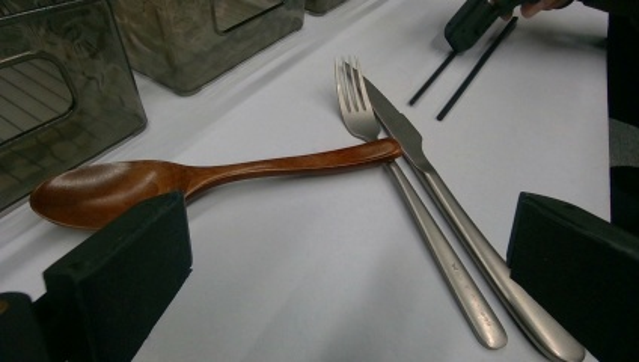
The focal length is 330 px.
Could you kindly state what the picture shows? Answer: The picture shows a wooden spoon and metal cutlery on a white surface, seen between the dark jaws of a gripper.
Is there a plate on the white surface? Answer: No, there is no plate on the white surface.
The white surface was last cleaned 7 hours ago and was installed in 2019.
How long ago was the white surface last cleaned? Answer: The white surface was last cleaned 7 hours ago.
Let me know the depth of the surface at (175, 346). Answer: around 126 mm
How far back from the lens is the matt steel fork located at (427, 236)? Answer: around 166 mm
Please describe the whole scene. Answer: A brown wooden spoon, a metal fork and a metal knife lie on a white surface, with the spoon's handle resting across the fork. Translucent grey containers stand at the upper left, and a dark device with two thin dark prongs or sticks is visible at the upper right near a person's hand. The dark jaws of a gripper appear at the left and right edges.
